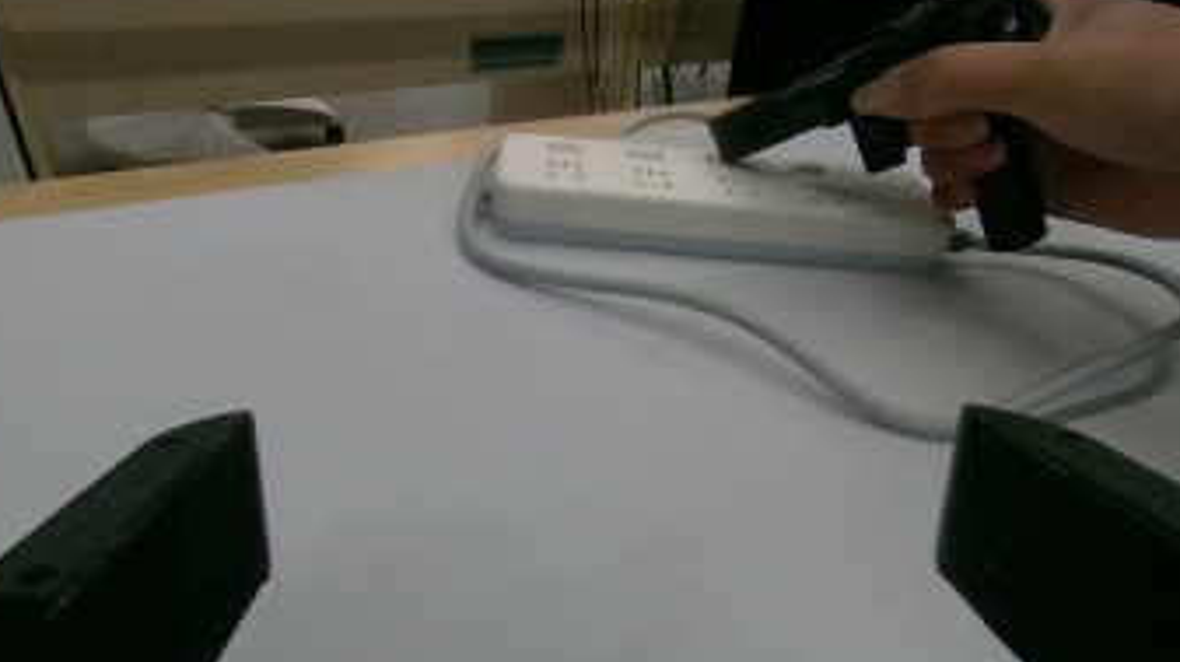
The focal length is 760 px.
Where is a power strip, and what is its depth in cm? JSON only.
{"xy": [597, 194], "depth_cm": 34.8}
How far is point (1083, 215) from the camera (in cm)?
33.1
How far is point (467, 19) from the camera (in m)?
1.495
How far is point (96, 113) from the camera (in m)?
1.255
